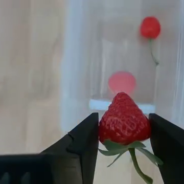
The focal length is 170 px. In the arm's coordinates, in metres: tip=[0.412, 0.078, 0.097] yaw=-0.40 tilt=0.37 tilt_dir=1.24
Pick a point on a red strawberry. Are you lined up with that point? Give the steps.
Red strawberry: at (124, 121)
Where the gripper would land: (126, 122)
Gap right in the image ~ -0.003 m
Gap up in the image ~ 0.004 m
Image right, in the arm's axes = (cos(yaw), sin(yaw)) = (cos(-0.40), sin(-0.40)) = (0.921, -0.389)
Image up, in the arm's axes = (-sin(yaw), cos(yaw)) = (0.389, 0.921)
Move = gap right * image right + gap up * image up = -0.003 * (0.921, -0.389) + 0.004 * (0.389, 0.921) = (-0.001, 0.005) m
Target = tip + move = (0.412, 0.078) + (-0.001, 0.005) = (0.411, 0.083) m
Distance to move = sqrt((-0.001)**2 + 0.005**2) = 0.005 m
Lined up (within 0.02 m)? 0.005 < 0.02, so yes
